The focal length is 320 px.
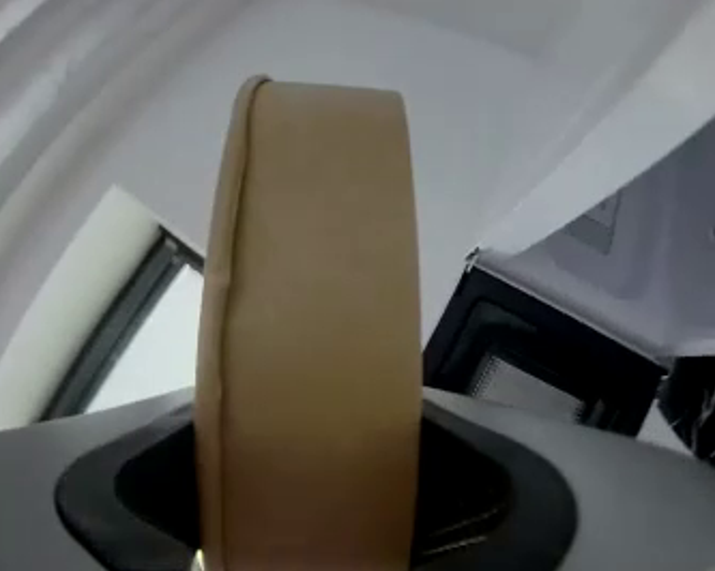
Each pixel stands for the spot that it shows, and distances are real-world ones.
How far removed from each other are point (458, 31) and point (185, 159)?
97.6cm

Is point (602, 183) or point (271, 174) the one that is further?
point (602, 183)

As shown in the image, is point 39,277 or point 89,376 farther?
point 89,376

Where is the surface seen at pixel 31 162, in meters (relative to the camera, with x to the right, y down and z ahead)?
(-0.934, -0.323, 0.610)

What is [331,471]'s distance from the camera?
8.9 cm

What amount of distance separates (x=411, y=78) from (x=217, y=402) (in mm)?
996

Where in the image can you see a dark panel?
(542,346)

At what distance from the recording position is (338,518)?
0.287ft

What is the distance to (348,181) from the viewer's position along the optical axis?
95 millimetres

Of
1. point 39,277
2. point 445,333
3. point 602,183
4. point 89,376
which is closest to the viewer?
point 602,183

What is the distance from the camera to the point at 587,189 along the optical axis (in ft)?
0.453

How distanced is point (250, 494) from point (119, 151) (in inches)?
40.95

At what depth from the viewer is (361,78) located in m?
0.822

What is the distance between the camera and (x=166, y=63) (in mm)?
833

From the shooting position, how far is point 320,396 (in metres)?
0.089

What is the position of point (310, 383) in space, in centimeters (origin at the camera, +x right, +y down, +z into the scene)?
(-1.2, 2.7, 8.8)

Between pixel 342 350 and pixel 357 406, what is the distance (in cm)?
1.6

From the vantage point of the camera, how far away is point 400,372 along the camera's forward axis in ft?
0.308

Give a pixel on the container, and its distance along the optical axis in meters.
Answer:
[308, 333], 0.090 meters
